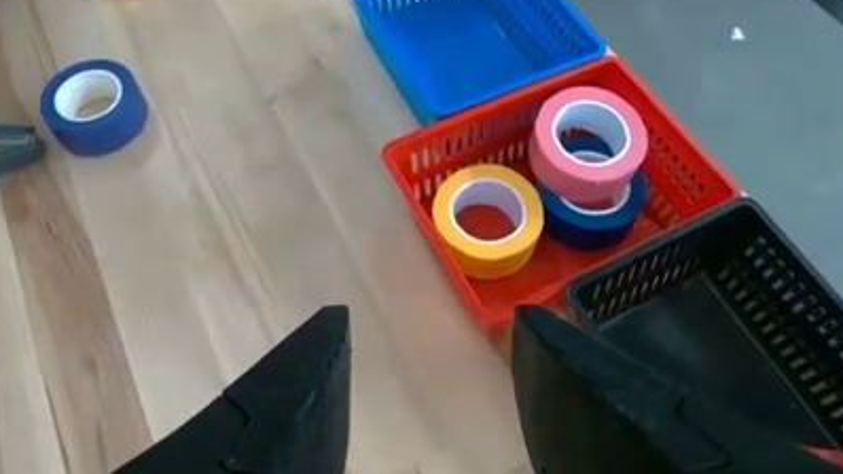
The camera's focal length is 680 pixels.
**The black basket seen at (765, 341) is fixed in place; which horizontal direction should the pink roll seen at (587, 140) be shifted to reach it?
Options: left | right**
right

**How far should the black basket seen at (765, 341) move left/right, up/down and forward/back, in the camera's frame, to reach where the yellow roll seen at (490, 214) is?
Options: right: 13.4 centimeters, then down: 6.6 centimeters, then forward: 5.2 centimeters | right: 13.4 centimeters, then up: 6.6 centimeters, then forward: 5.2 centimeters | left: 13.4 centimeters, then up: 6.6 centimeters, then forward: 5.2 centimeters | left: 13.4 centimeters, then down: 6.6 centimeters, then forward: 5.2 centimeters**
left: 13.4 centimeters, then up: 6.6 centimeters, then forward: 5.2 centimeters

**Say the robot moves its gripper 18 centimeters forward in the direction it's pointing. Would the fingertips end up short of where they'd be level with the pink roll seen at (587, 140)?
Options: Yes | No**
Yes

